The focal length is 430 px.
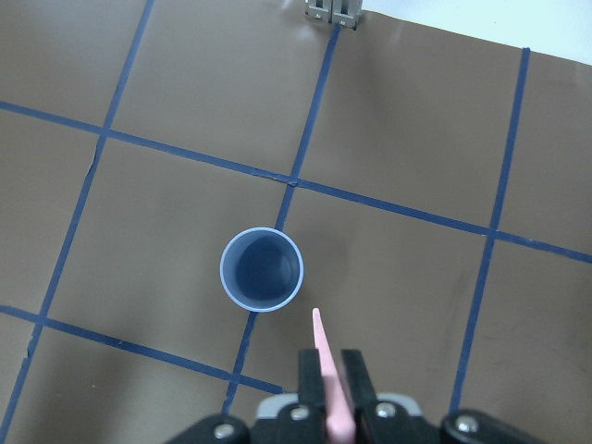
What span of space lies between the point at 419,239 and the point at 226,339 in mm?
253

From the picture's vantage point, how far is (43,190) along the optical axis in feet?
1.739

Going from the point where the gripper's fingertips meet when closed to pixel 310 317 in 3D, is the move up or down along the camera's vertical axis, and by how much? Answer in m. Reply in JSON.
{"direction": "down", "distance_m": 0.053}

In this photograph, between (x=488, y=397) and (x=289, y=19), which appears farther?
(x=289, y=19)

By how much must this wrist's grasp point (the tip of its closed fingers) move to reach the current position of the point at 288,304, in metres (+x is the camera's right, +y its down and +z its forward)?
(-0.023, 0.039, 0.340)

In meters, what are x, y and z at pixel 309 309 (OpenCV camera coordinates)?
(0.013, 0.101, 0.499)

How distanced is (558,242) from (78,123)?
0.600 metres

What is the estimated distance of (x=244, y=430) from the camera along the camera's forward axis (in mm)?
106

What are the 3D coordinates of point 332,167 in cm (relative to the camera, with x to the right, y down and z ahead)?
(4.2, -6.6, 52.1)

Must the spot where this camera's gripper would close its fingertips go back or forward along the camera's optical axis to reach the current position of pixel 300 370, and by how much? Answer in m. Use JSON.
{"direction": "back", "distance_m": 0.019}

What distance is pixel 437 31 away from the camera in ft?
1.774

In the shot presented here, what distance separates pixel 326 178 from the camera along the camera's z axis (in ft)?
1.704

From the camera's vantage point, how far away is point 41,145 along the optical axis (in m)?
0.538

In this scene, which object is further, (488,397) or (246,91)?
(246,91)

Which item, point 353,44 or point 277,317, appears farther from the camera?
point 353,44

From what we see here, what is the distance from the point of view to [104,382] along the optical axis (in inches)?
19.50

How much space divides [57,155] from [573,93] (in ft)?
2.102

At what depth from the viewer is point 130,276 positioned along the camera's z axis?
1.678 ft

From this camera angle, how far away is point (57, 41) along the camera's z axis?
0.557 meters

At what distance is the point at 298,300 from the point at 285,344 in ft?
0.172

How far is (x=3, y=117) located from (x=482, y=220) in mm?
608

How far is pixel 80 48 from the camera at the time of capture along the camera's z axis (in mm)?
554

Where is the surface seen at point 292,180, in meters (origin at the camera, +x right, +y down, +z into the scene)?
(-0.006, -0.050, 0.520)

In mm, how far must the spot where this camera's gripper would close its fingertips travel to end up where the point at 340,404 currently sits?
31

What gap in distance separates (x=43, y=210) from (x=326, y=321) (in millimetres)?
369
